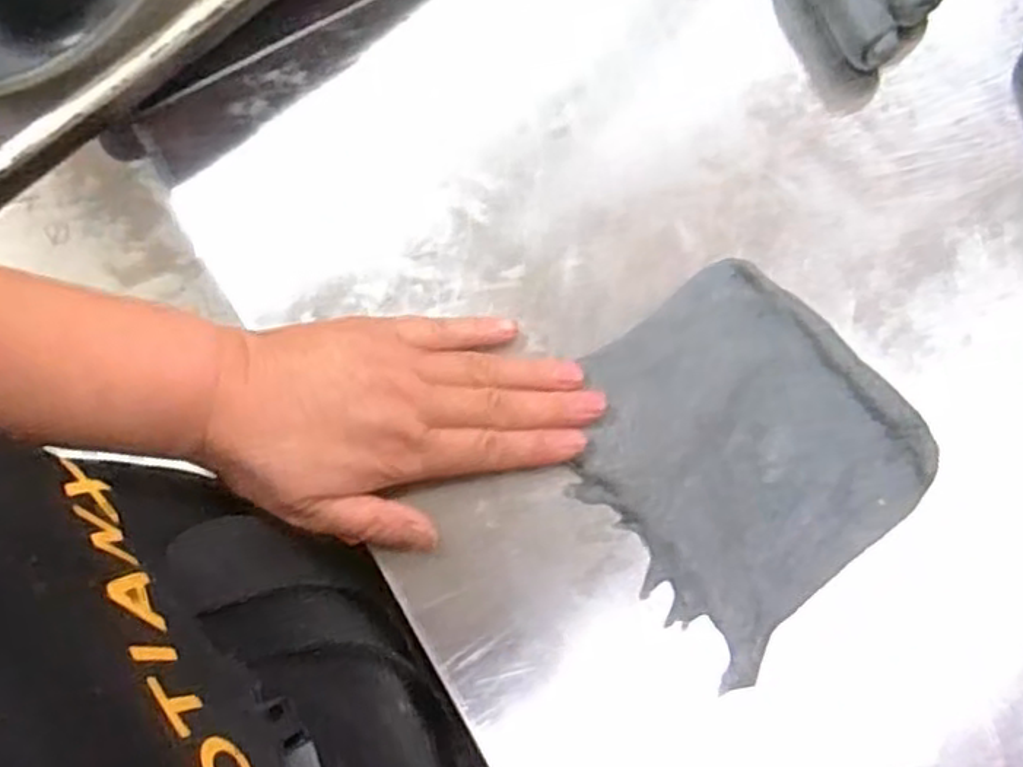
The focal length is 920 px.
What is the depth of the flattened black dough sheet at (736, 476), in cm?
40.7
